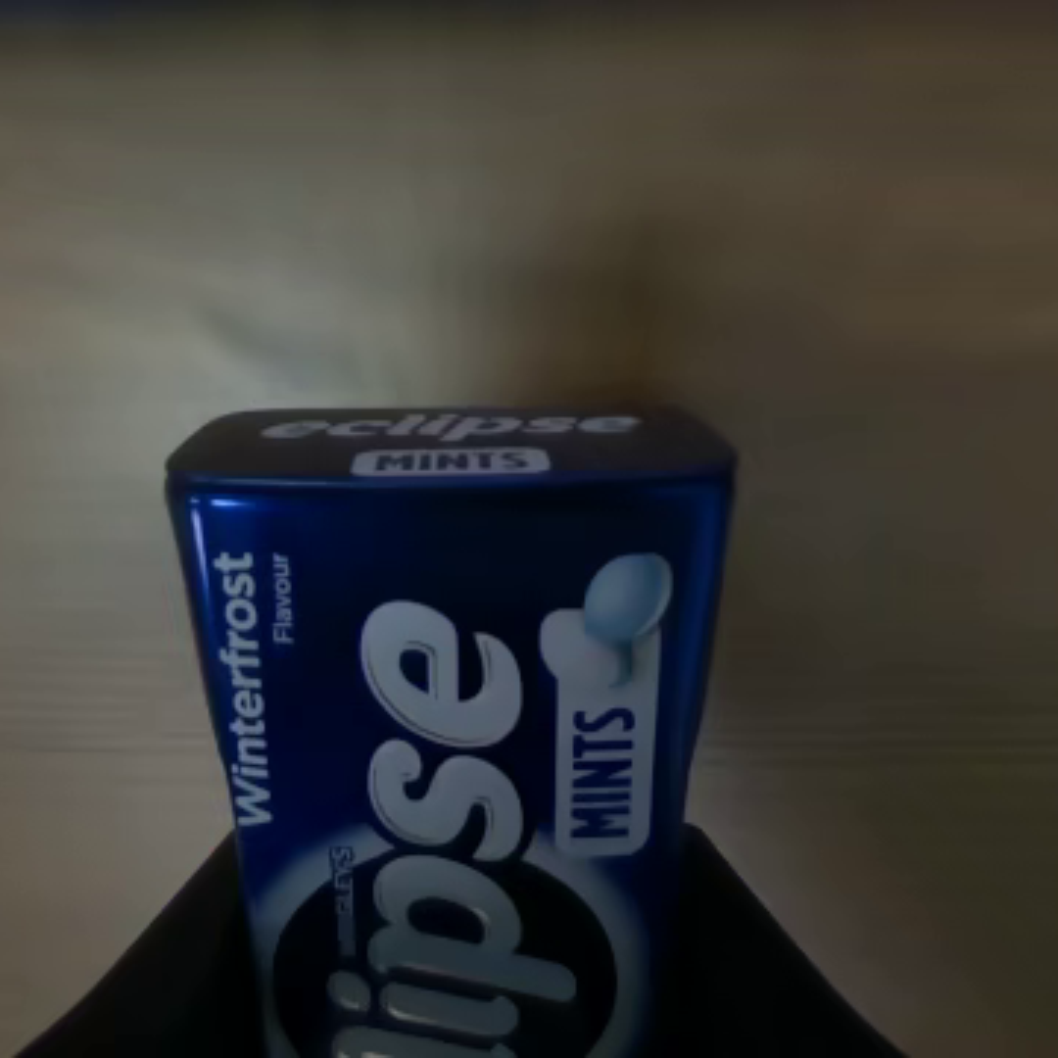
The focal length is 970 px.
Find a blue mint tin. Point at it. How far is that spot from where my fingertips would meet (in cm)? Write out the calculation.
Where the fingertips would meet: at (488, 834), depth ~ 9.9 cm
Blue mint tin: at (454, 733), depth ~ 6.6 cm
Ahead = object depth - fingertip depth = 6.6 - 9.9 = -3.3 cm
Right of the fingertips ~ -0.2 cm
Down from the fingertips ~ -1.7 cm
Distance = sqrt(ahead**2 + right**2 + down**2) = sqrt((-3.3)**2 + (-0.2)**2 + (-1.7)**2) = 3.7 cm
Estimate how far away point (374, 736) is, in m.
0.067
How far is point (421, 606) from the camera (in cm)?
6.3
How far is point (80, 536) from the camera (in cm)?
19.6
